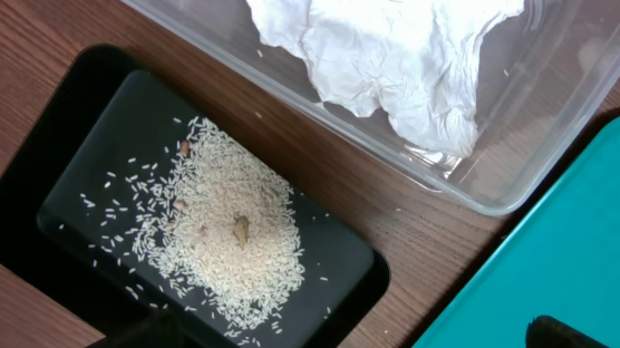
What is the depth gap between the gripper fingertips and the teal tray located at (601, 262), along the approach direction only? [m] It's 0.18 metres.
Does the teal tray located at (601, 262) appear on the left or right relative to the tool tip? My answer: right.
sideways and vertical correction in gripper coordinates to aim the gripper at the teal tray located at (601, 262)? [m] The gripper should go 0.21 metres to the right and 0.11 metres down.
